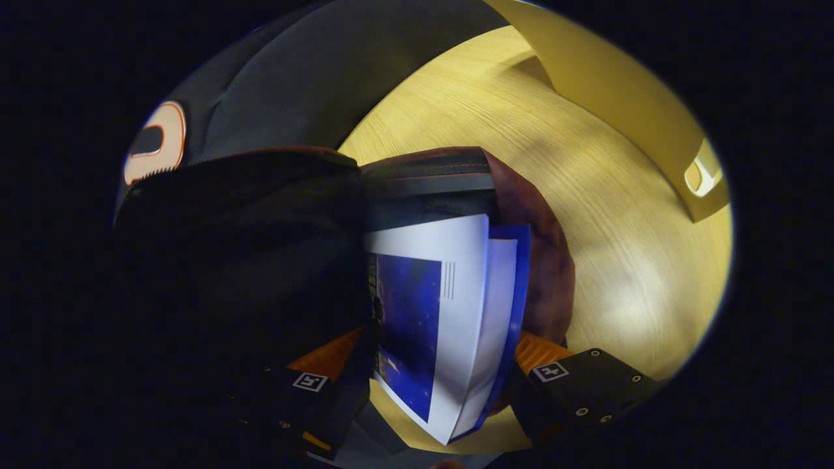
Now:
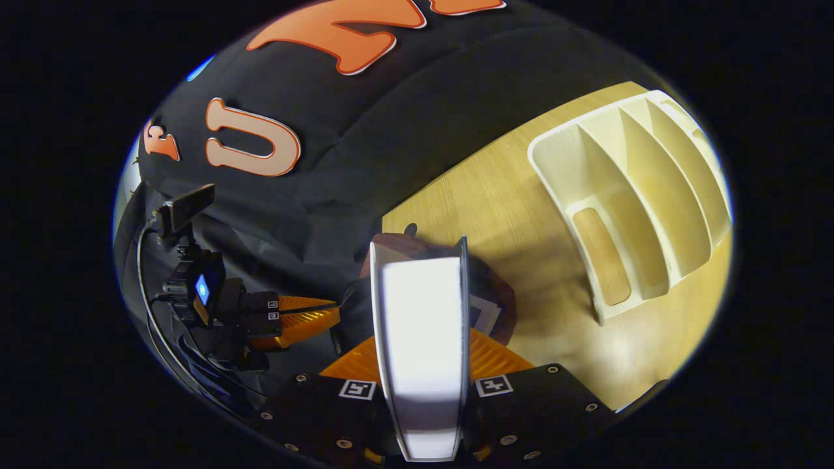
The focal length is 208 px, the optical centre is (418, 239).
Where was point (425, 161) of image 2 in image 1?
[335, 91]
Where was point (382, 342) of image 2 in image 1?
moved
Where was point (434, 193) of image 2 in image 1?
[359, 134]
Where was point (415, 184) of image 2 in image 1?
[331, 130]
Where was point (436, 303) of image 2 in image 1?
moved
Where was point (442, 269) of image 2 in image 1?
moved
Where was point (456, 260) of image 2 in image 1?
moved
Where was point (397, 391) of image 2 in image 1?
moved
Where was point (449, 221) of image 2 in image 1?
[387, 154]
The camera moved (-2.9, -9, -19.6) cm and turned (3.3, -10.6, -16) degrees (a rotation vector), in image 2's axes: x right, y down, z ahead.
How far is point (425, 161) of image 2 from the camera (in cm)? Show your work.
Match in image 1: (335, 91)
Lens distortion: too large to triangulate
Depth by eye: about 49.4 cm
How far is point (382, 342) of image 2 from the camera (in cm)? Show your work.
Match in image 1: it moved, so can't triangulate
Depth by eye: about 7.5 cm
